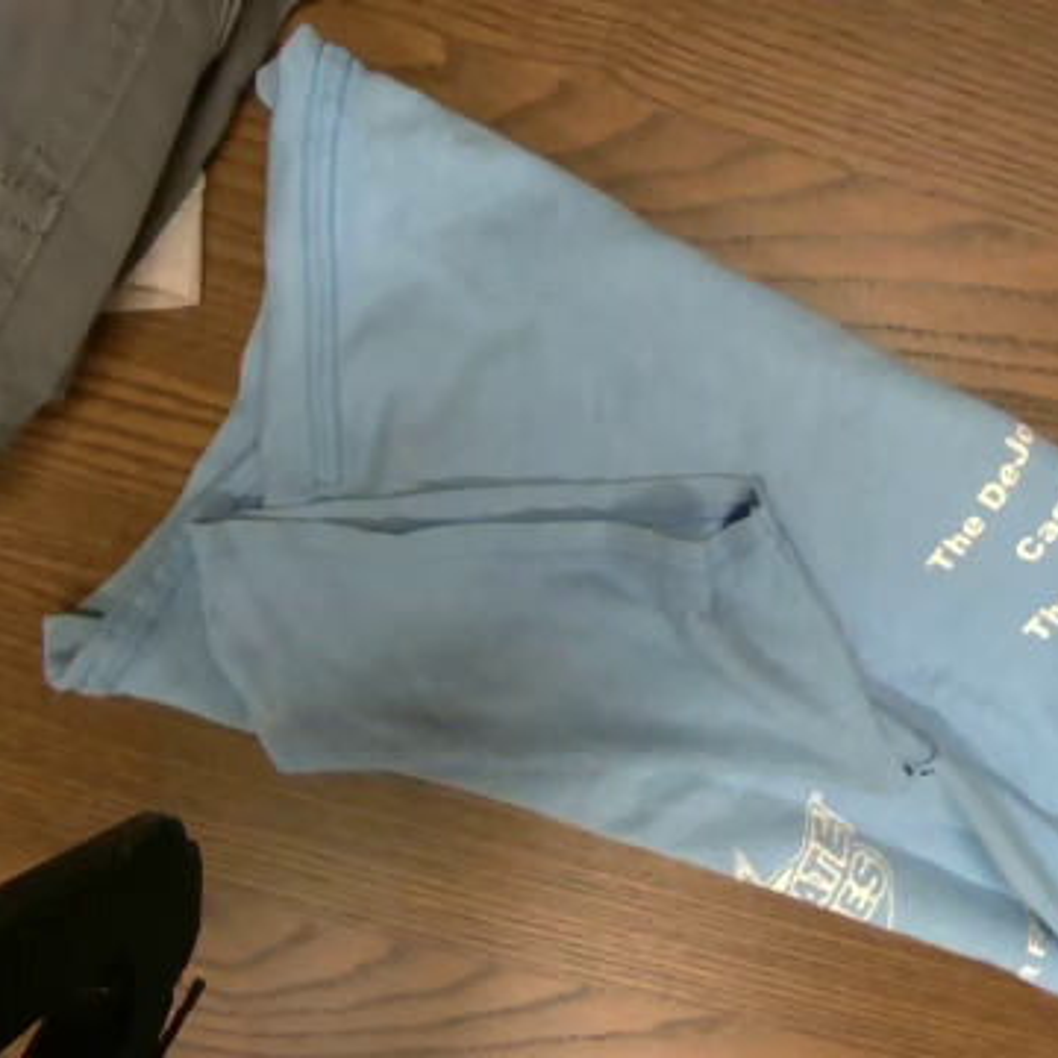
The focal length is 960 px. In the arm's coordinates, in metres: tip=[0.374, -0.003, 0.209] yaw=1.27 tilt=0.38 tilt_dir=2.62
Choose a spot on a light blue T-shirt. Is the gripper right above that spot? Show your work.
Light blue T-shirt: pixel (603, 559)
Where the gripper would land: (596, 582)
Gap right in the image ≈ 0.003 m
Gap up in the image ≈ 0.008 m
Image right, in the arm's axes = (cos(yaw), sin(yaw)) = (cos(1.27), sin(1.27)) = (0.296, 0.955)
Image up, in the arm's axes = (-sin(yaw), cos(yaw)) = (-0.955, 0.296)
Move = gap right × image right + gap up × image up = 0.003 × (0.296, 0.955) + 0.008 × (-0.955, 0.296) = (-0.007, 0.005) m
Goal = tip + move = (0.374, -0.003) + (-0.007, 0.005) = (0.367, 0.002) m
Distance to move = √((-0.007)² + 0.005²) = 0.009 m
Lined up (within 0.02 m)? 0.009 < 0.02, so yes
